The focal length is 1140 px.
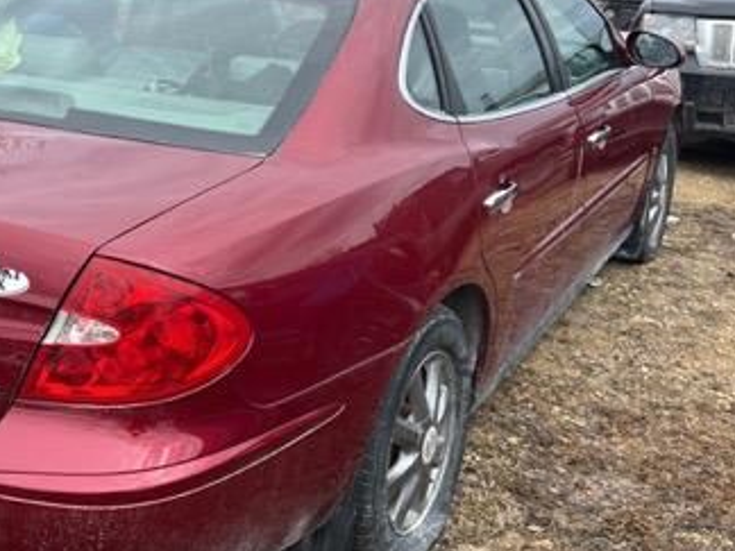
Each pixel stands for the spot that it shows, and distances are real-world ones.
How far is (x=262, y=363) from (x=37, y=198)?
510 millimetres

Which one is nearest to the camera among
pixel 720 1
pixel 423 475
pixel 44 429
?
pixel 44 429

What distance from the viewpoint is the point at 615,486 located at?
3.44 metres

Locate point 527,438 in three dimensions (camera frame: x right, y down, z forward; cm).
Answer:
(50, 52, 368)

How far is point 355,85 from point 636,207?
274cm

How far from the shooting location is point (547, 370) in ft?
13.9

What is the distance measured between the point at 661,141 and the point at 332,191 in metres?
3.21

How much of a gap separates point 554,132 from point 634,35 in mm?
1552

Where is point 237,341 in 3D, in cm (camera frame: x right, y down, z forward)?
(-23, 12, 198)

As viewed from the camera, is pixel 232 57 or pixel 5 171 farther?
pixel 232 57

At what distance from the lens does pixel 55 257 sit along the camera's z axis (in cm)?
190

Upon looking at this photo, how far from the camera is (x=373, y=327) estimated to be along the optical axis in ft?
7.67

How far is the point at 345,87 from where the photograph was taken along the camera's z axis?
2543 mm

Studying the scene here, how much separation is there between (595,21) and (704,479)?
71.8 inches

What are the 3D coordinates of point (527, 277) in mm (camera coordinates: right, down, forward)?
(453, 6, 3326)

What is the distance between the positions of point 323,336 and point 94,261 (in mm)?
490

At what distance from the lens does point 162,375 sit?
6.32ft

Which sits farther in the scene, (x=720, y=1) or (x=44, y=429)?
(x=720, y=1)

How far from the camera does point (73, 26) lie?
2.86m

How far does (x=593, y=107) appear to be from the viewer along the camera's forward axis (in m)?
3.85

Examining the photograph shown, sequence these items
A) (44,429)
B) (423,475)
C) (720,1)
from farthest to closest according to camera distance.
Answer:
1. (720,1)
2. (423,475)
3. (44,429)

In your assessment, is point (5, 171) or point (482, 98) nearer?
point (5, 171)

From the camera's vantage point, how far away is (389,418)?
2.50m
